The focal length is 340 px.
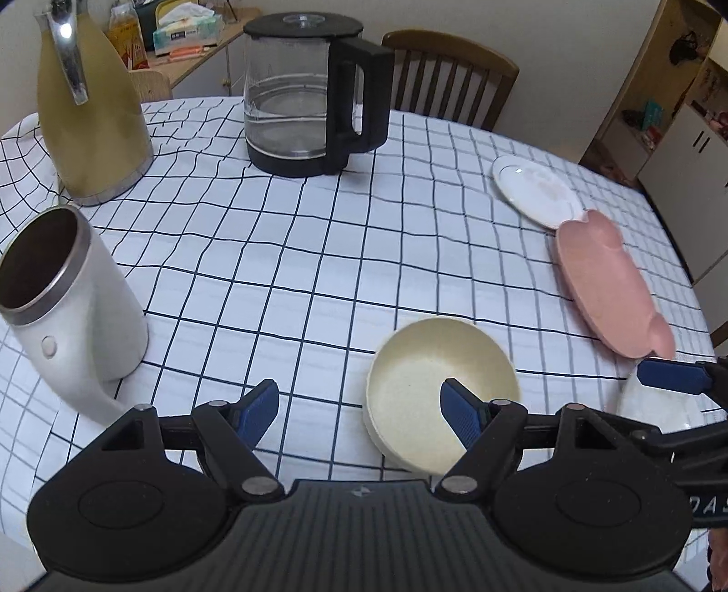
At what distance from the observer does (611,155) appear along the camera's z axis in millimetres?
2074

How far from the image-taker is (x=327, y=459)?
228 millimetres

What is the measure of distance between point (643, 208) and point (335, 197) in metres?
0.619

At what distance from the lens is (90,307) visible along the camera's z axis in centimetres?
15.3

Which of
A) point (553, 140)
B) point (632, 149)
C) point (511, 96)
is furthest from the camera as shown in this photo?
point (632, 149)

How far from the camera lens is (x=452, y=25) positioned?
0.749m

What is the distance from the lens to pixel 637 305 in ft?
1.083

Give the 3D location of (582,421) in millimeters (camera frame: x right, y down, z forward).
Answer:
(64, 34, 79)

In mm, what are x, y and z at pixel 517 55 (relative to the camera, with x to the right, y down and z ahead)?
(506, -798, 795)

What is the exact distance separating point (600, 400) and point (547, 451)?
0.094m

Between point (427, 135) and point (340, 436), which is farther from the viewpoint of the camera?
point (427, 135)

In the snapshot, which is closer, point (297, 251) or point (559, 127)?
point (297, 251)

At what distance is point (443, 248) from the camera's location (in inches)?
13.47

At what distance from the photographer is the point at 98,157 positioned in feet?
0.927

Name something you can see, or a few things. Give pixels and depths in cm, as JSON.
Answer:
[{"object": "checked tablecloth", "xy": [318, 237], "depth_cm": 32.9}]

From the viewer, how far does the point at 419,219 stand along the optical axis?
0.359 meters

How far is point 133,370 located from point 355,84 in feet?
1.056

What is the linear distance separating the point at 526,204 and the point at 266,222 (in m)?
0.330
